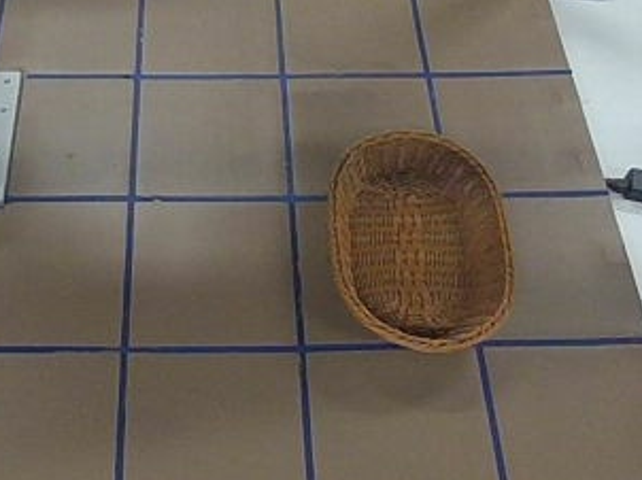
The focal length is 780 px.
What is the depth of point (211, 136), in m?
1.241
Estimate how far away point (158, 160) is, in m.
1.220
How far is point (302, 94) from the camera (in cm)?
128.3
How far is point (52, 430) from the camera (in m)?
1.008
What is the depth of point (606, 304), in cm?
108.8
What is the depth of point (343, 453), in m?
0.996
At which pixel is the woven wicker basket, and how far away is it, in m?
(421, 234), 1.129 m
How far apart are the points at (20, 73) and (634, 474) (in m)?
1.067
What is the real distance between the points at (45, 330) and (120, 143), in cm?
32.6
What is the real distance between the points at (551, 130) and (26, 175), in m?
0.827
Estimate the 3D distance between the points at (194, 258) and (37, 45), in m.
0.493
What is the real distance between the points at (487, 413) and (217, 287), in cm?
39.4
